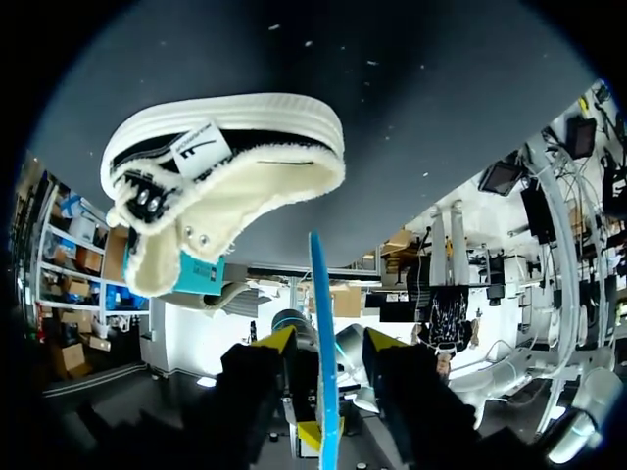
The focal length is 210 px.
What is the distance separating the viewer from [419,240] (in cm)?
256.4

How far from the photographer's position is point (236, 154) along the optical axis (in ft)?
0.34

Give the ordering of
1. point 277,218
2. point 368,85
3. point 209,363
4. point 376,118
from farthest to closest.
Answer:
point 209,363
point 277,218
point 376,118
point 368,85

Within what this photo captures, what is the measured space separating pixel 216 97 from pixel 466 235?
285.8cm

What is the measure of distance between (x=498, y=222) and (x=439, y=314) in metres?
1.42

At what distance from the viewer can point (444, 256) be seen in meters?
1.61

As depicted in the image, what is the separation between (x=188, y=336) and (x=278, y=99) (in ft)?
13.26

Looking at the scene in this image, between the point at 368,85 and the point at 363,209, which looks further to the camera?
the point at 363,209

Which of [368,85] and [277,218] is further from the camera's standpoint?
[277,218]

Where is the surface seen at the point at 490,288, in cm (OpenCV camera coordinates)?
(279.1, 65.3, 265.3)

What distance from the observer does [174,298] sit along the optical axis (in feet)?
5.20

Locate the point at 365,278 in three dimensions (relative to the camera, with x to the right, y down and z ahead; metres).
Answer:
(0.283, 0.206, 1.464)

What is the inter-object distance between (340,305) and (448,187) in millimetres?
1760

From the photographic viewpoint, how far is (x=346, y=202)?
0.27 meters

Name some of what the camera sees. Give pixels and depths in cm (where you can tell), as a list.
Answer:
- insole [322, 324]
- shoe [226, 171]: 10.4 cm

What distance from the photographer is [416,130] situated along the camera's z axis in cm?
13.5

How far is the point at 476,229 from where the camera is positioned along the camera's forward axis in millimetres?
2040

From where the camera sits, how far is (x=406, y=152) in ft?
0.54
